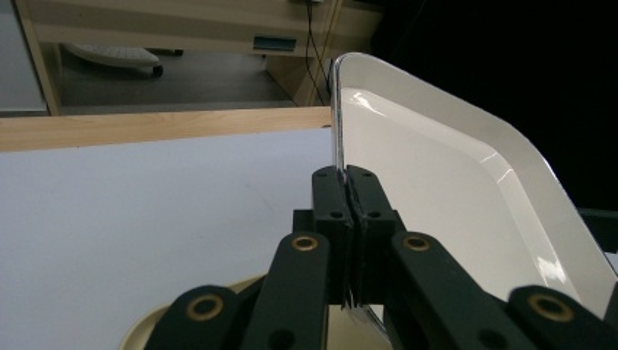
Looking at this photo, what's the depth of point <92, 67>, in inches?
Approximately 64.0 inches

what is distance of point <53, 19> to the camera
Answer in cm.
Approximately 104.5 centimeters

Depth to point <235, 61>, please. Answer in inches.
Approximately 83.8 inches

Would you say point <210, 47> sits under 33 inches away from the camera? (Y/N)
N

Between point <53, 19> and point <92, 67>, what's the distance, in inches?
Approximately 25.3 inches

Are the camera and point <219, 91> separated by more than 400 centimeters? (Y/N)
N

